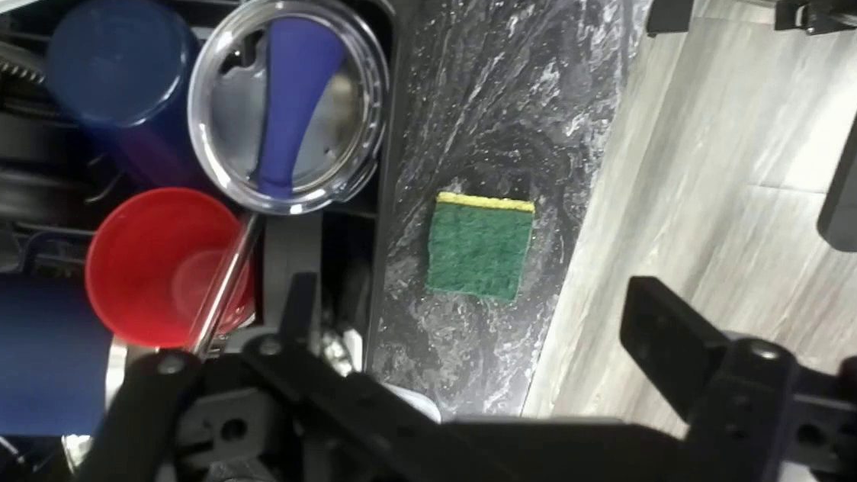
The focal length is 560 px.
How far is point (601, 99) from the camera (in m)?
0.364
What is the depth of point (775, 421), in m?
0.088
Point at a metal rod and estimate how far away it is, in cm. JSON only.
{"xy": [223, 288], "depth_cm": 24.0}
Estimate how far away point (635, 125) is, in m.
1.239
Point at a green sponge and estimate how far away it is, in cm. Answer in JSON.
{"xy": [480, 251], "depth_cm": 41.6}
